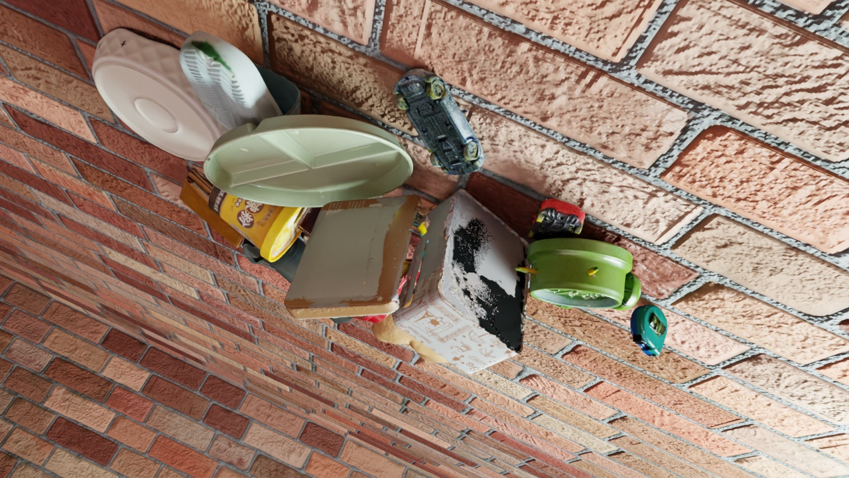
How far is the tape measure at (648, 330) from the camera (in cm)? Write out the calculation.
Edges: (648, 304), (648, 355)
Physical size ≈ 6.3 cm
Size in pixels = 355 − 304 = 51 px
Focal length ≈ 610 px
Distance = focal length × physical size / size in pixels = 610 × 6.3 / 51 = 75.4 cm
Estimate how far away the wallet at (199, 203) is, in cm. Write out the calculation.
Edges: (184, 181), (243, 240)
Physical size ≈ 13.9 cm
Size in pixels = √((243 − 184)² + (240 − 181)²) = 83 px
Distance = focal length × physical size / size in pixels = 610 × 13.9 / 83 = 102.2 cm
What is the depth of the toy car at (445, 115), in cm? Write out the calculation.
Edges: (407, 71), (469, 174)
Physical size ≈ 11.9 cm
Size in pixels = √((469 − 407)² + (174 − 71)²) = 120 px
Distance = focal length × physical size / size in pixels = 610 × 11.9 / 120 = 60.5 cm
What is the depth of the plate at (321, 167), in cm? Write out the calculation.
Edges: (204, 161), (412, 160)
Physical size ≈ 23.5 cm
Size in pixels = √((412 − 204)² + (161 − 160)²) = 208 px
Distance = focal length × physical size / size in pixels = 610 × 23.5 / 208 = 68.9 cm
